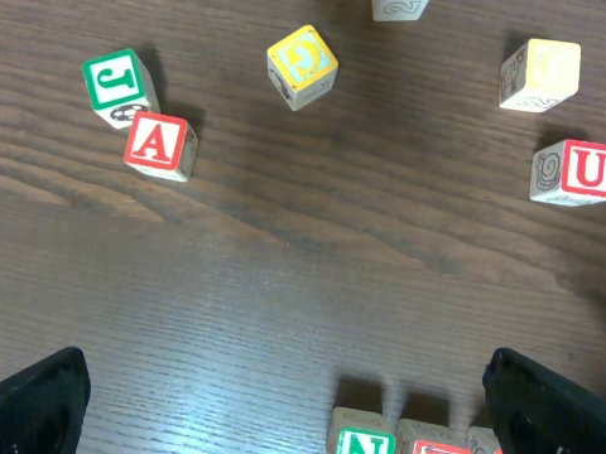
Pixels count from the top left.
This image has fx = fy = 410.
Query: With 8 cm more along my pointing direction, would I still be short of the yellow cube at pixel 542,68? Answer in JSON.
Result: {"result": true}
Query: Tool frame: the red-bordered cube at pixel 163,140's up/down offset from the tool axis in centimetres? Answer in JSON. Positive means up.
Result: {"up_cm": 1.7}
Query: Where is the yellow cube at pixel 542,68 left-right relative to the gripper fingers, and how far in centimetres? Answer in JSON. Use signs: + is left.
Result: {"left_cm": -14.5}
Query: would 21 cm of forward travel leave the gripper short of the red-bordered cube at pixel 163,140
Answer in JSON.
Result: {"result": false}
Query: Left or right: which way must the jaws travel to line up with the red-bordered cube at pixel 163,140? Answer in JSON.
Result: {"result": "left"}
